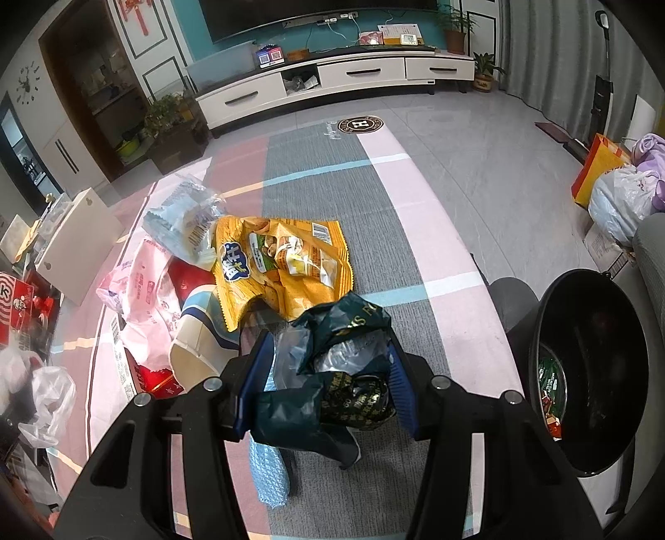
Of the two, pixel (183, 135) and the yellow snack bag at pixel (282, 262), the farther is pixel (183, 135).
In this image, the depth of pixel (463, 203) is roughly 813 mm.
From the viewpoint of this photo, pixel (508, 125) is 1146 mm away.
distance from the yellow snack bag at pixel (282, 262) to pixel (508, 125) is roughly 1773 mm
Along the camera's viewing axis, pixel (431, 161) is 979 mm out.
The range from the camera to pixel (289, 230) is 195 mm.
The Euclidean distance from pixel (289, 230) to pixel (503, 280) measures 415 mm.
